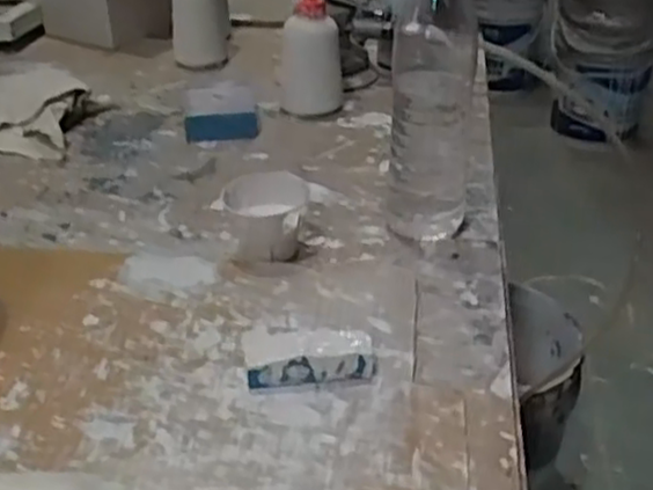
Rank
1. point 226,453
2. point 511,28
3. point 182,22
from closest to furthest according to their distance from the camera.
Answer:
point 226,453, point 182,22, point 511,28

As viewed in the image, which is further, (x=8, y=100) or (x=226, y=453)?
(x=8, y=100)

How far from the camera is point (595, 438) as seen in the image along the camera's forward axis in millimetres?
1523

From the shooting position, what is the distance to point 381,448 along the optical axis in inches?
17.62

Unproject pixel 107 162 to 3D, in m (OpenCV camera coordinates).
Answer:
(-0.199, -0.075, 0.757)

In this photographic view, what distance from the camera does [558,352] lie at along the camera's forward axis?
4.336ft

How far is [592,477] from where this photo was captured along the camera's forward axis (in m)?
1.436

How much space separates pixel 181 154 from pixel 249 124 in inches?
2.87

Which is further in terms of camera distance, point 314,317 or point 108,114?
point 108,114

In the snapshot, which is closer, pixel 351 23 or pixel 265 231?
pixel 265 231

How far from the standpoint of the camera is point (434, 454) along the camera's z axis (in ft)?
1.458

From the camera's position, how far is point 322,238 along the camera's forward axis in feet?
2.101

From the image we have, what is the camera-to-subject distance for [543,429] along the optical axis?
115.8 centimetres

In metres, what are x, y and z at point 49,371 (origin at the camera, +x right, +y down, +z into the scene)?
(-0.166, 0.076, 0.498)

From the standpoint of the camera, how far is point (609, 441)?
4.985 feet

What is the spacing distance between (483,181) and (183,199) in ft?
0.826

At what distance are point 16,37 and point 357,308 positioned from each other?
0.717m

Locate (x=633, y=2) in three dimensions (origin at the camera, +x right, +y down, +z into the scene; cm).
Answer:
(83.1, -65.5, 232.6)

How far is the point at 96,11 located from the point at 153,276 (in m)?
0.561

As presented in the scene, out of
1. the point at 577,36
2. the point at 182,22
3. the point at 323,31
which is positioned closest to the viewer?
the point at 323,31

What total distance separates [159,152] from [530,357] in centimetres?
77.9

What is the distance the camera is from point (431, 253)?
621 millimetres

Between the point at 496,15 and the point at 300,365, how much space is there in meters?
2.396
